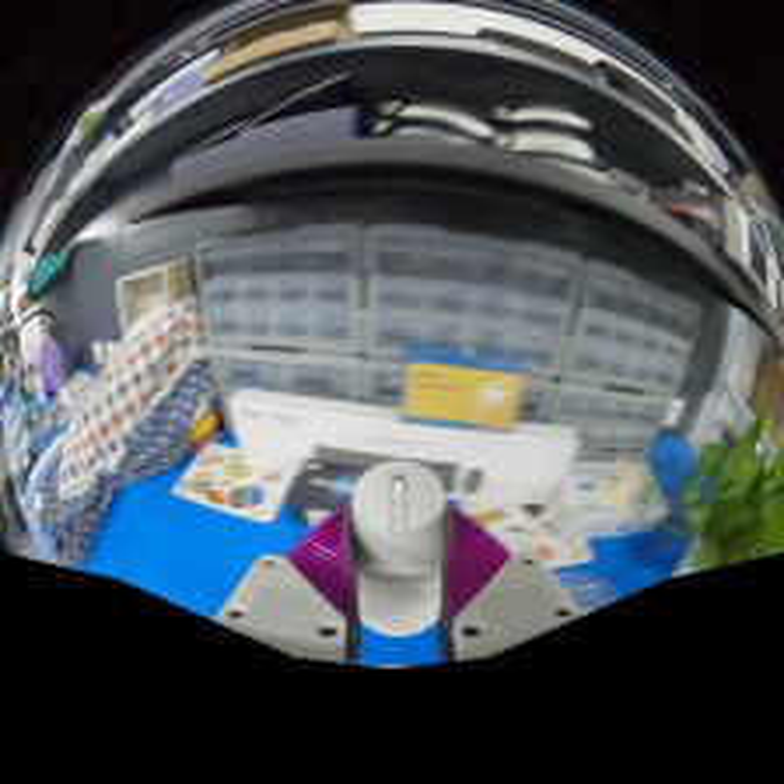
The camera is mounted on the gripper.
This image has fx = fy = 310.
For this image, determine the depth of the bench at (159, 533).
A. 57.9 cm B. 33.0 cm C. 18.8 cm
B
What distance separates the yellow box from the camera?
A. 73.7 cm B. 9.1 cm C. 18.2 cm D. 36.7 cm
D
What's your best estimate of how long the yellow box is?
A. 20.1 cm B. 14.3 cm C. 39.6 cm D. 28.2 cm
B
